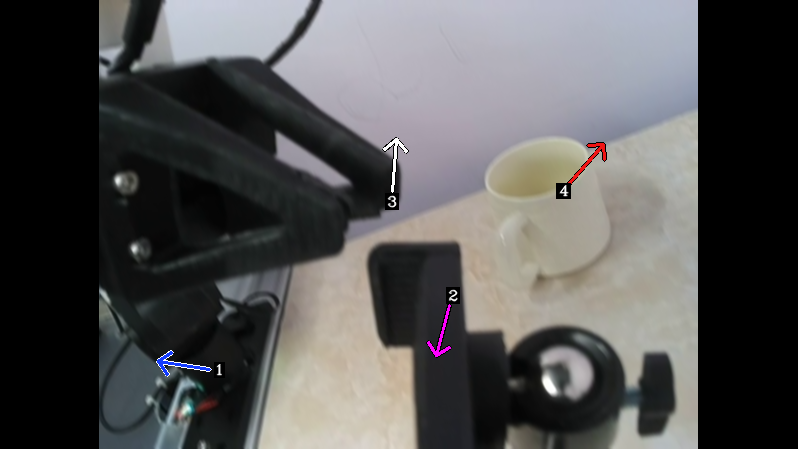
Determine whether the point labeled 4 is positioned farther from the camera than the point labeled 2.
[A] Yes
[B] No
A
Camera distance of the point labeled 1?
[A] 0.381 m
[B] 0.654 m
A
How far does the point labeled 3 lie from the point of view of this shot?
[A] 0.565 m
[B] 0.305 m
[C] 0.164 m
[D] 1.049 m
A
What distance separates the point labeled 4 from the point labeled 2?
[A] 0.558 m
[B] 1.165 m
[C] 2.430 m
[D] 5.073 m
A
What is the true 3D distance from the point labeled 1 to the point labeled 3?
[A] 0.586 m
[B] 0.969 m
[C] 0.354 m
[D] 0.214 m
C
